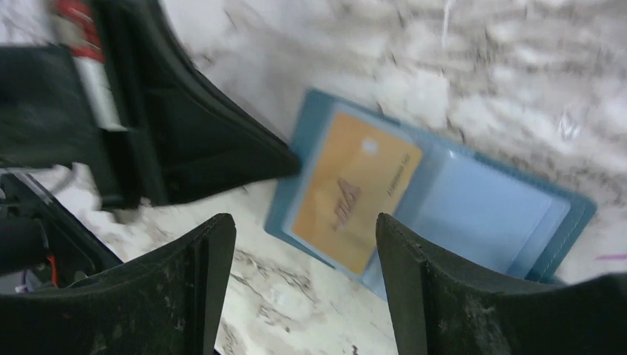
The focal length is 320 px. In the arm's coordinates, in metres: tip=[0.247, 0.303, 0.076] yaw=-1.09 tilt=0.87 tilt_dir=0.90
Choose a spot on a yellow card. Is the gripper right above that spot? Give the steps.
Yellow card: at (367, 164)
Where the gripper would land: (342, 203)
Offset right in the picture ≈ 0.016 m
Offset up in the picture ≈ 0.023 m
Picture right, in the arm's axes = (cos(yaw), sin(yaw)) = (cos(-1.09), sin(-1.09)) = (0.462, -0.887)
Picture up, in the arm's axes = (-sin(yaw), cos(yaw)) = (0.887, 0.462)
Move = offset right × picture right + offset up × picture up = 0.016 × (0.462, -0.887) + 0.023 × (0.887, 0.462) = (0.028, -0.004) m
New position = tip + move = (0.247, 0.303) + (0.028, -0.004) = (0.275, 0.299) m
Length of the move = √(0.028² + (-0.004)²) = 0.028 m
Lined up (within 0.02 m)? 0.028 ≥ 0.02, so no
